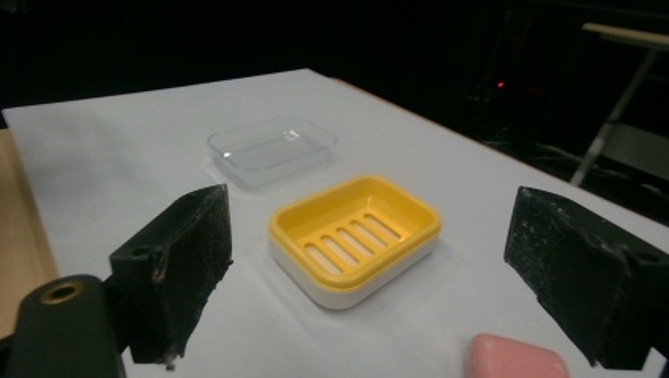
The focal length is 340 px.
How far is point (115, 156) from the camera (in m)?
0.381
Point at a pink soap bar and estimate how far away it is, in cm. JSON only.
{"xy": [502, 358], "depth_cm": 19.5}
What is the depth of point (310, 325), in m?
0.234
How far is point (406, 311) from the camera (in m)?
0.251
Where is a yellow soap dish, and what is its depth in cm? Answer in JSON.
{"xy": [352, 233], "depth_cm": 30.0}
